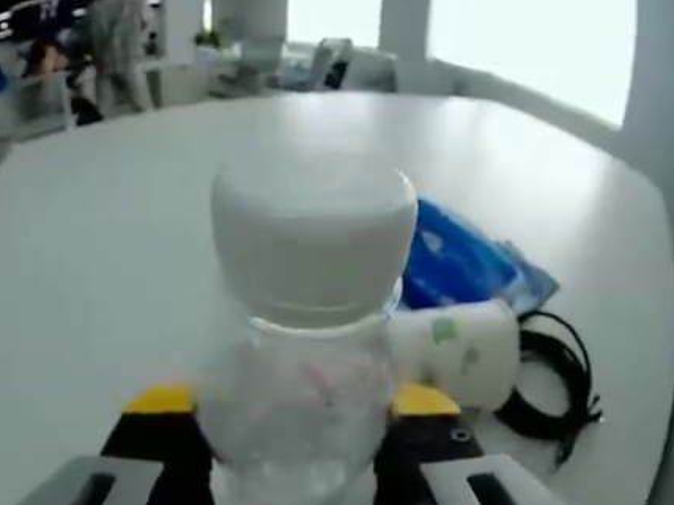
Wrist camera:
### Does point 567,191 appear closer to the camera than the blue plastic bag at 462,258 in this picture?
no

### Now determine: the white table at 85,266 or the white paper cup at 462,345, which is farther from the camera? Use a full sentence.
Between the white table at 85,266 and the white paper cup at 462,345, the one lying at greater depth is the white table.

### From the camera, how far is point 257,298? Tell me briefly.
Looking through the camera, point 257,298 is about 6.4 centimetres away.

